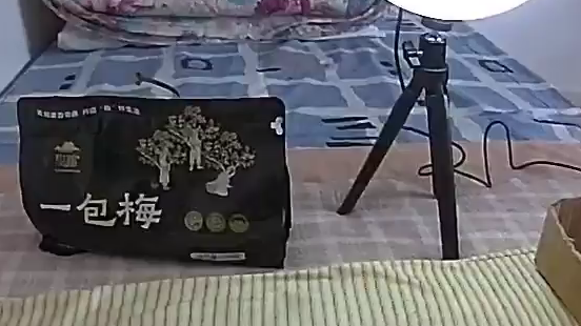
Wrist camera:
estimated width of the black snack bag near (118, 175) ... 14 centimetres
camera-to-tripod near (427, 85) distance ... 54 centimetres
